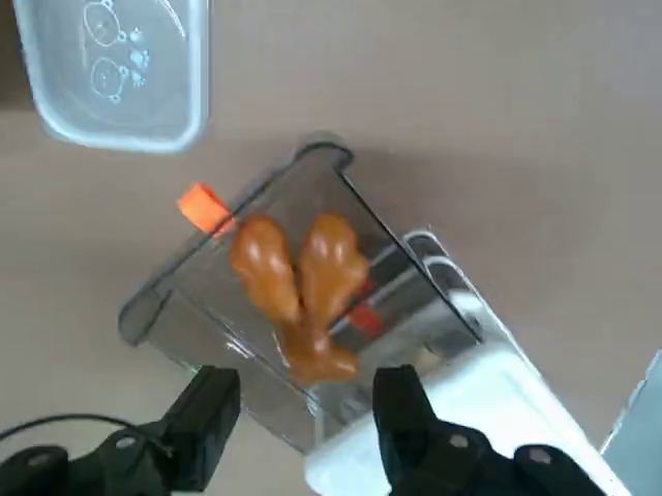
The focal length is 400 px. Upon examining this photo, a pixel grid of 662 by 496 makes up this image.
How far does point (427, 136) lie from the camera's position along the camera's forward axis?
29.4cm

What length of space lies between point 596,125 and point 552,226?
3.23 inches

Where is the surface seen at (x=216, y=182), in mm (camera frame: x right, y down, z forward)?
(-89, -53, 302)

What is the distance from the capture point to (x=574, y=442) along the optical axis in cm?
21.5

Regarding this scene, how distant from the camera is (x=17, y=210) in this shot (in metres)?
0.30

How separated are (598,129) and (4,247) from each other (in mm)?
468

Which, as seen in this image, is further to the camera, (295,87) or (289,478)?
(289,478)

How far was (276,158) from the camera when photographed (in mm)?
296

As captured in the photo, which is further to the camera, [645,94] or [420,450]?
[645,94]

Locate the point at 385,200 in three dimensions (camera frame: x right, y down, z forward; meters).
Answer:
(0.040, -0.040, 0.314)

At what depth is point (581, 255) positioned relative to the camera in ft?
1.12

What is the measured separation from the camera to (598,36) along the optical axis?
269mm

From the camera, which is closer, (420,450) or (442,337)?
(420,450)

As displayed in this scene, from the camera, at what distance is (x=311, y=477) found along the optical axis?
211mm

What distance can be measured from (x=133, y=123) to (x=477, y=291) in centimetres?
30.5

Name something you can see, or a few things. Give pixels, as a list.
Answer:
- clear smoky drawer [278, 309]

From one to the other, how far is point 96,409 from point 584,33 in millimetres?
521

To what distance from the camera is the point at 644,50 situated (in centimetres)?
27.4
